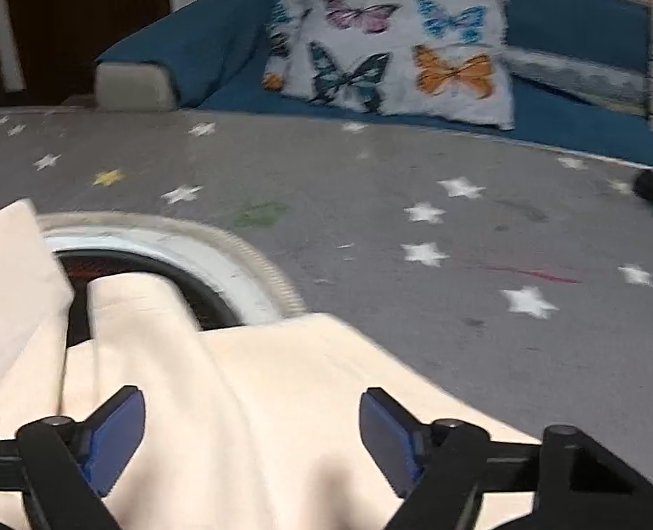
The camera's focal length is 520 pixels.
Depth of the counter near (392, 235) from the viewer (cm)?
33.7 centimetres
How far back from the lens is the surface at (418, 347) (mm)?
262 millimetres
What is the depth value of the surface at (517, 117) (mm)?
1340 millimetres
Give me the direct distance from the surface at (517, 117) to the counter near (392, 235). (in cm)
118.5 centimetres
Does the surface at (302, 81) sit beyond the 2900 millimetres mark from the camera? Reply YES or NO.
NO
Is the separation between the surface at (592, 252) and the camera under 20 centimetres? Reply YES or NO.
NO
